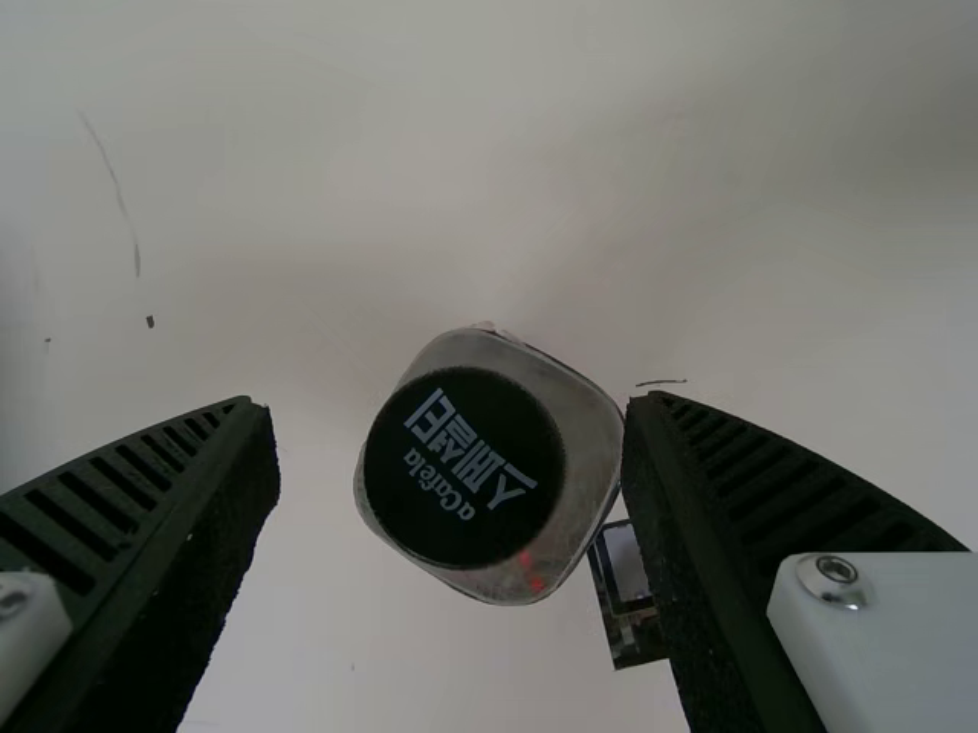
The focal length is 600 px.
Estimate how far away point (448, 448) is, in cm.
11.3
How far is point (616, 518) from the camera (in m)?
0.266
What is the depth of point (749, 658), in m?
0.064
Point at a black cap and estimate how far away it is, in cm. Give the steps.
Pixel: (463, 454)
Endpoints: (371, 427), (552, 507)
Size in the image = √((552 − 371)² + (507 − 427)²) = 198 px
Actual size ≈ 3.8 cm
Depth = focal length × actual size ÷ size in the image = 600 × 3.8 ÷ 198 = 11.5 cm
